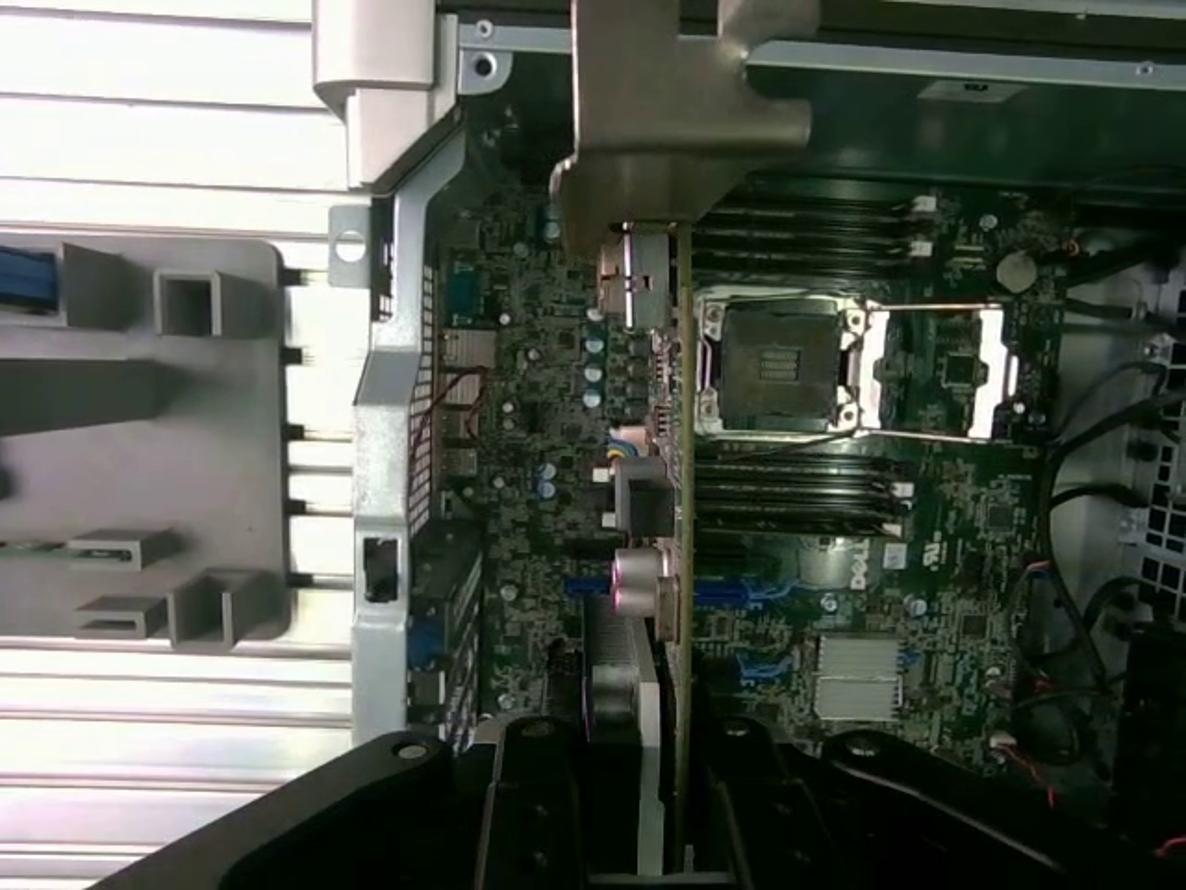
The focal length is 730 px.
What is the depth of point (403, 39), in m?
0.20
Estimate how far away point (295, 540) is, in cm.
38.6
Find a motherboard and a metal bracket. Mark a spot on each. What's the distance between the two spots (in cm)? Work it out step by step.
Motherboard: at (866, 538), depth ≈ 36.8 cm
Metal bracket: at (673, 125), depth ≈ 8.6 cm
Gap across the image ≈ 15.3 cm
Depth gap = 36.8 - 8.6 = 28.2 cm
Distance = sqrt(gap across the image^2 + depth gap^2) = sqrt(15.3^2 + 28.2^2) = 32.1 cm
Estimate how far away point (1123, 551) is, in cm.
38.9
